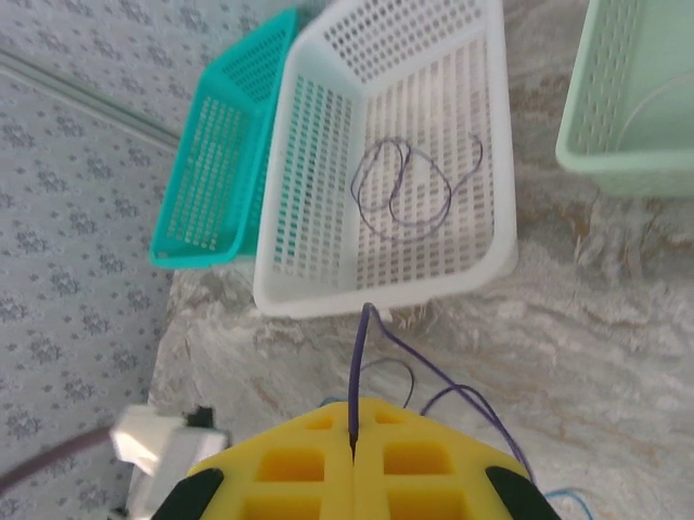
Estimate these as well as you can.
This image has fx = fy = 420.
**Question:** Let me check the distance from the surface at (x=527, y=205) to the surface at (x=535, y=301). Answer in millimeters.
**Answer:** About 85 millimeters

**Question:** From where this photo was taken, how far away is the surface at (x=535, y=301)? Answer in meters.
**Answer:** About 0.336 meters

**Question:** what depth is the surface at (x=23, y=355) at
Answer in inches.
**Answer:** About 26.7 inches

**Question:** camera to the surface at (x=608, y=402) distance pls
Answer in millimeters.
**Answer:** About 283 millimeters

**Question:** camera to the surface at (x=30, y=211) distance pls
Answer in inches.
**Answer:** About 28.3 inches

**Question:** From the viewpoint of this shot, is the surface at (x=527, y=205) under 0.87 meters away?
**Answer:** Yes

